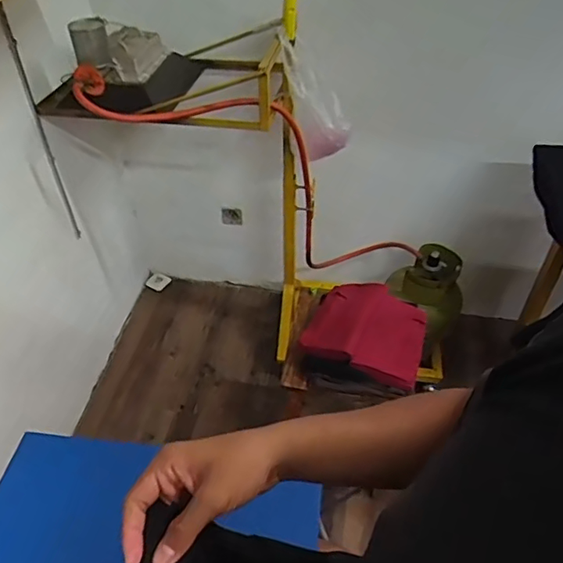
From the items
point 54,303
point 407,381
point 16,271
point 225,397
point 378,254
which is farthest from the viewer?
point 378,254

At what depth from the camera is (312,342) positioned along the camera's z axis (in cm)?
127.1

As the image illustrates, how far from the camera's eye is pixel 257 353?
1991 millimetres

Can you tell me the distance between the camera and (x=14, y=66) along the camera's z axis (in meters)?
1.25

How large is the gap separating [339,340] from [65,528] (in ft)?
2.24

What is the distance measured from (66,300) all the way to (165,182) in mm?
534

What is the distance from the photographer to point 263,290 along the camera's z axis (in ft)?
7.41

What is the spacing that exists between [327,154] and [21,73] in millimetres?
770

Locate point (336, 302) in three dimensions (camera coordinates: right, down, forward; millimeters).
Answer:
(137, 51, 1346)

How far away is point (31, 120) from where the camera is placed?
1.33 meters

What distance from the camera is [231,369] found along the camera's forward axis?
192.6 cm

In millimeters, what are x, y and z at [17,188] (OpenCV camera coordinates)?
(-668, -235, 1376)

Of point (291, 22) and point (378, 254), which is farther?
point (378, 254)

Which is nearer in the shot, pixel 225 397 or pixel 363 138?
pixel 363 138

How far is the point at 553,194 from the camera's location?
141.2 cm

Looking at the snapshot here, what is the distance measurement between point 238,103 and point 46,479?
87.9 cm

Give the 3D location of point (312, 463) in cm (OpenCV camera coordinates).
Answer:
(2.8, 16.7, 50.0)

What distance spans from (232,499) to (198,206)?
5.284 feet

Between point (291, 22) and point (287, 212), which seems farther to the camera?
point (287, 212)

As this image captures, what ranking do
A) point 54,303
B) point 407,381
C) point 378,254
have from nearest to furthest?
point 407,381 → point 54,303 → point 378,254

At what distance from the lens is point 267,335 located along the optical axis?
2050 mm

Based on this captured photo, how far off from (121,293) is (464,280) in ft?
4.17

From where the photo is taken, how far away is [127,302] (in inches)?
81.50
